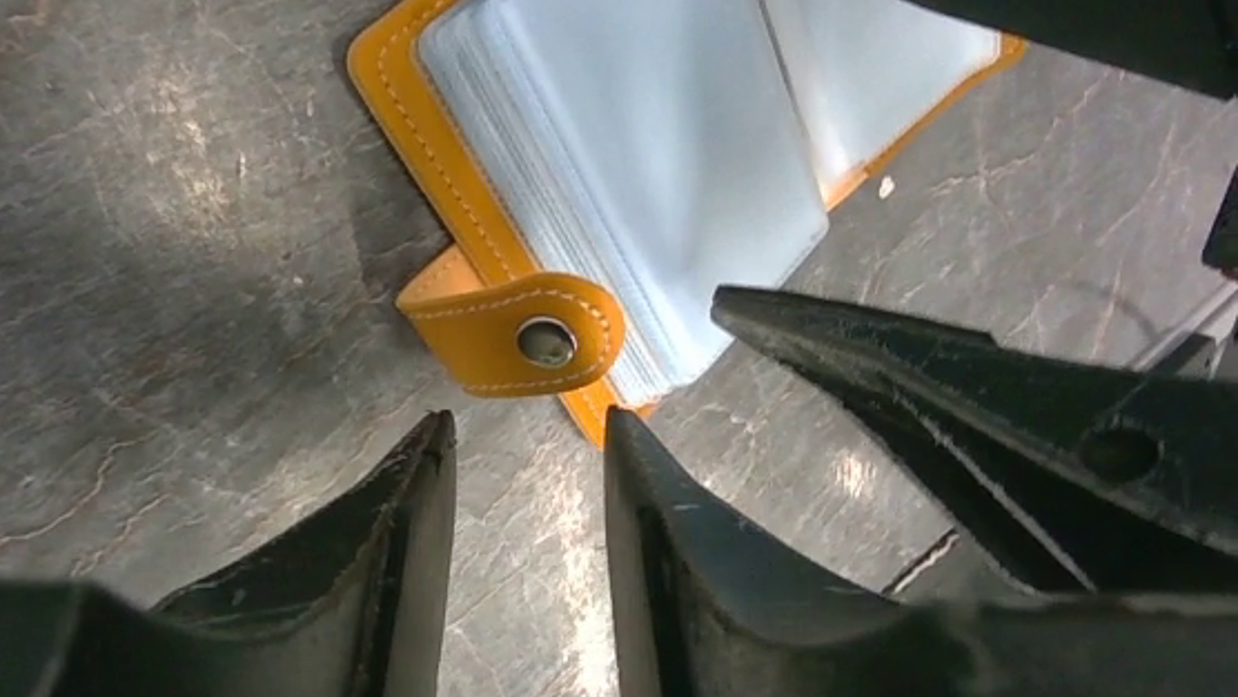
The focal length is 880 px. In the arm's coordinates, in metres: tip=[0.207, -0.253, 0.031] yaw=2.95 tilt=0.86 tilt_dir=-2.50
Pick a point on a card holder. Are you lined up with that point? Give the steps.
Card holder: at (484, 303)
Going straight down, the gripper lands at: (450, 399)
Offset right in the image: about -0.011 m, ignoring height (the point only appears right of the landing spot because of the viewpoint)
Offset up in the image: about 0.026 m
Image right, in the arm's axes = (cos(yaw), sin(yaw)) = (cos(2.95), sin(2.95)) = (-0.982, 0.190)
Image up, in the arm's axes = (-sin(yaw), cos(yaw)) = (-0.190, -0.982)
Move = offset right * image right + offset up * image up = -0.011 * (-0.982, 0.190) + 0.026 * (-0.190, -0.982) = (0.006, -0.028) m
New position = tip + move = (0.207, -0.253) + (0.006, -0.028) = (0.213, -0.281) m
Length of the move = sqrt(0.006^2 + (-0.028)^2) = 0.029 m
Lined up (within 0.02 m)? 0.029 >= 0.02, so no
